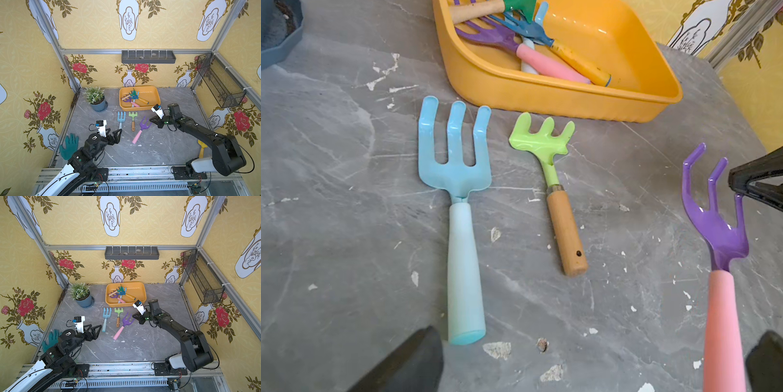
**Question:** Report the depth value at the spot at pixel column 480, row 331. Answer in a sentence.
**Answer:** The depth is 25.1 cm.

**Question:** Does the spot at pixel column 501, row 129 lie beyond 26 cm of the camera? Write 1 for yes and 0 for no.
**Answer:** 1

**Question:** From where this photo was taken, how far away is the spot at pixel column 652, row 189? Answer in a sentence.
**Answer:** I'd say 42.4 cm.

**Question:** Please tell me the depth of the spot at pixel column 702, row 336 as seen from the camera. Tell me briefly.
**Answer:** Around 33.7 cm.

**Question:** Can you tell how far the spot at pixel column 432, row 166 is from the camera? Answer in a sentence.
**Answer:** It's about 31.8 cm away.

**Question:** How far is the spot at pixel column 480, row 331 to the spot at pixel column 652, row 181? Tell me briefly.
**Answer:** roughly 29.8 cm

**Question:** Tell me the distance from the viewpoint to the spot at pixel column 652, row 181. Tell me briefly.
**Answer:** About 43.2 cm.

